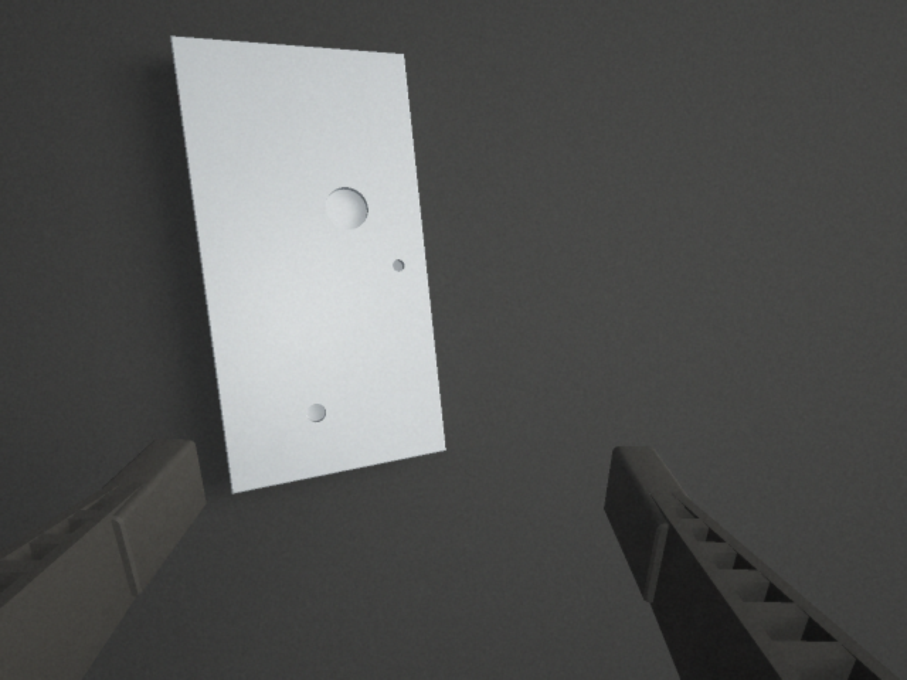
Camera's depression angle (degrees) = 71
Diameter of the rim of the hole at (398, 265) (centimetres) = 0.5
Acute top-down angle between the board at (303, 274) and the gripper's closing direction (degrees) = 83
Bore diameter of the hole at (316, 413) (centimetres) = 0.7
